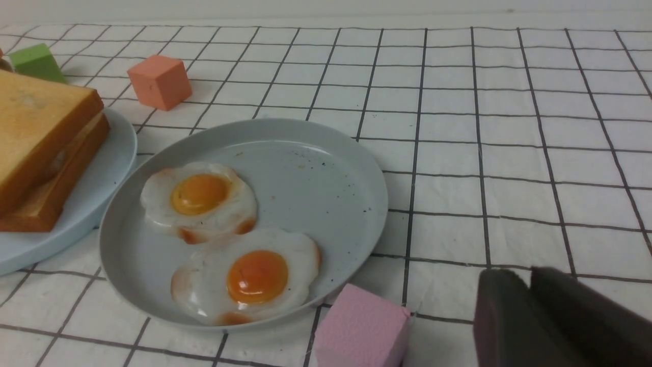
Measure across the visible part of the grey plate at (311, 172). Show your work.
True size ≈ 18.7 cm
Opposite edges: (103, 266), (385, 186)
Size in pixels = √((385 − 103)² + (266 − 186)²) = 293 px
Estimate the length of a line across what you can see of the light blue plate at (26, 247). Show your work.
True size ≈ 13.9 cm
Opposite edges: (12, 271), (133, 129)
Size in pixels = √((133 − 12)² + (271 − 129)²) = 187 px
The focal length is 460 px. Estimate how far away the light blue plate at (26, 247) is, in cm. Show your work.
Distance from the camera = focal length × true size ÷ size in pixels = 460 × 13.9 ÷ 187 = 34.2 cm
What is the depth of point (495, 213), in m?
0.309
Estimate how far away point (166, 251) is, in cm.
30.2
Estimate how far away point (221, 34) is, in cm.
53.3
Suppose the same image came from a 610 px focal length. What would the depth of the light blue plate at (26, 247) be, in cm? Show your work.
Distance from the camera = focal length × true size ÷ size in pixels = 610 × 13.9 ÷ 187 = 45.3 cm
